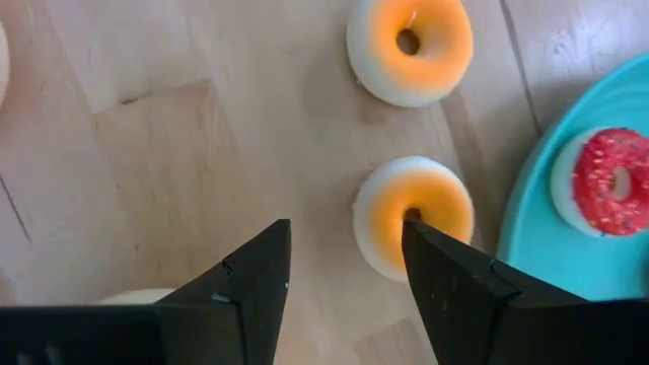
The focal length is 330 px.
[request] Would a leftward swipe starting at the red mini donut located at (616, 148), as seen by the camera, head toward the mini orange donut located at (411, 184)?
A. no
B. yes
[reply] B. yes
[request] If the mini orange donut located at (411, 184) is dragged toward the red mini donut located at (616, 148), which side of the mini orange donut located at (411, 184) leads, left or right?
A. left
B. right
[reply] B. right
